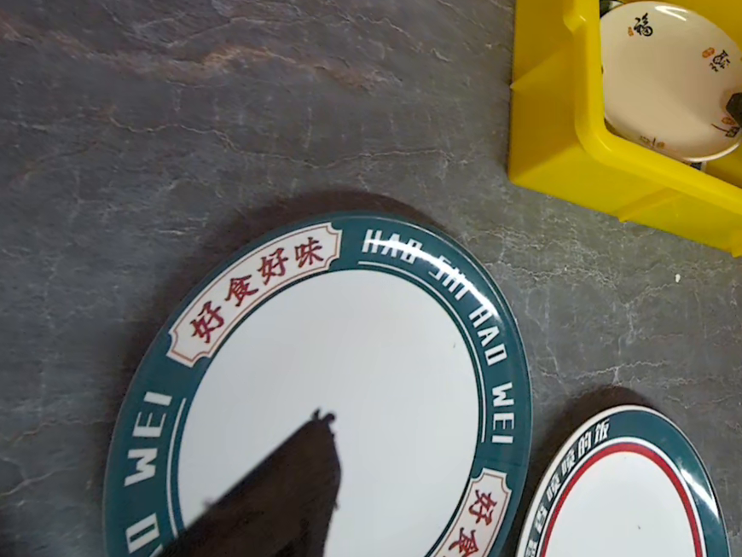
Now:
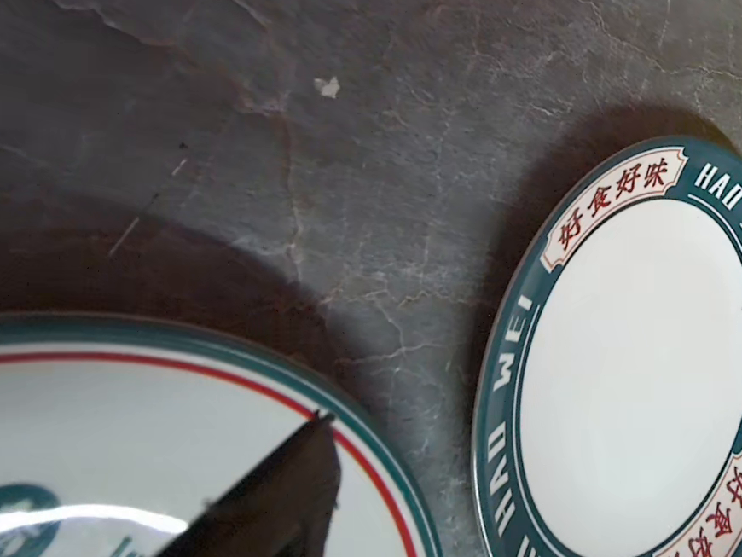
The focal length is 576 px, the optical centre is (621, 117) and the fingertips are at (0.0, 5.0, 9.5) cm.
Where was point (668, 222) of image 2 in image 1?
[343, 290]
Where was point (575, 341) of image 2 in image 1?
[244, 420]
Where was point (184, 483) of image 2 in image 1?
out of view
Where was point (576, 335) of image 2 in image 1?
[244, 415]
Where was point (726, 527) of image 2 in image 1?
[471, 548]
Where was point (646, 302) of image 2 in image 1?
[331, 367]
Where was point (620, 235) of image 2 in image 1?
[282, 315]
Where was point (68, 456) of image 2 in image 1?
out of view
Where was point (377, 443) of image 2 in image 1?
out of view
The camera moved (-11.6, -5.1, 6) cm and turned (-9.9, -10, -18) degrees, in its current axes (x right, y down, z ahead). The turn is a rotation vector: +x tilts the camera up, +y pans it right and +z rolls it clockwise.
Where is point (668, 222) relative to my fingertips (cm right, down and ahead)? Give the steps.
Match in image 1: (343, 290)
Lens distortion: small
Corrected for the turn = (343, 290) rotated by (9.9, 10, 18) degrees = (441, 109)
Shift in x = 441 - 668 = -227 px
Pixels from centre = 441 - 621 = -180 px
Depth = (focal length * move right - pixels from centre * move ahead) / shift = (576 * (-11.6) - (-180) * 6) / (-227) = (-6681.6 - (-1080)) / (-227) = -5601.6 / (-227) = 24.7 cm
Right of the camera: about 2.0 cm
Down from the camera: about 4.2 cm
Offset = (right, down, depth) - fingertips = (2.0, 4.2, 24.7) - (0.0, 5.0, 9.5) = (2.0, -0.8, 15.2) cm
Between the fingers? no
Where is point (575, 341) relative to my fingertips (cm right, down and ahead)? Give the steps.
Match in image 1: (244, 420)
Lens distortion: small
Corrected for the turn = (244, 420) rotated by (9.9, 10, 18) degrees = (340, 187)
Shift in x = 340 - 575 = -235 px
Pixels from centre = 340 - 621 = -281 px
Depth = (focal length * move right - pixels from centre * move ahead) / shift = (576 * (-11.6) - (-281) * 6) / (-235) = (-6681.6 - (-1686)) / (-235) = -4995.6 / (-235) = 21.3 cm
Right of the camera: about -1.7 cm
Down from the camera: about 7.7 cm
Offset = (right, down, depth) - fingertips = (-1.7, 7.7, 21.3) - (0.0, 5.0, 9.5) = (-1.7, 2.7, 11.8) cm
Between the fingers? no
